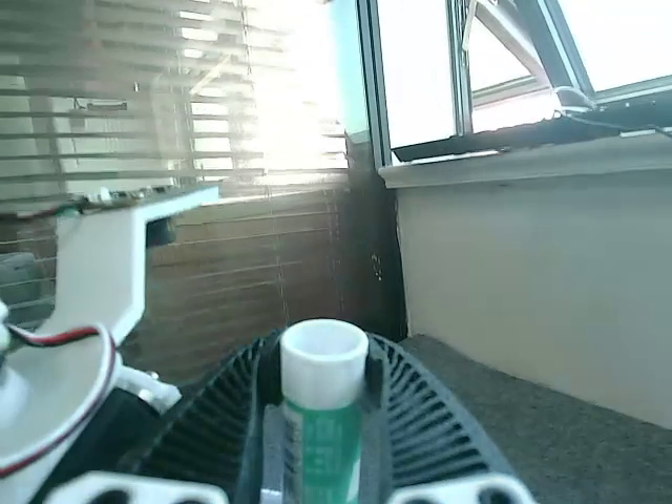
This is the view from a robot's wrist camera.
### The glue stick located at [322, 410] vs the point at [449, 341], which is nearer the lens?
Should be the glue stick located at [322, 410].

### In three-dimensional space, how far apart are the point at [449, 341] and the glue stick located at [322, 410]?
Around 58.7 centimeters, point to point.

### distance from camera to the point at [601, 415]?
Depth: 46.8 centimeters.

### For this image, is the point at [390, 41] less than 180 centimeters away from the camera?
yes

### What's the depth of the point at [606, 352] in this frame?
I'd estimate 46.6 centimeters.

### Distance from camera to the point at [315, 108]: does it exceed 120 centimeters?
no

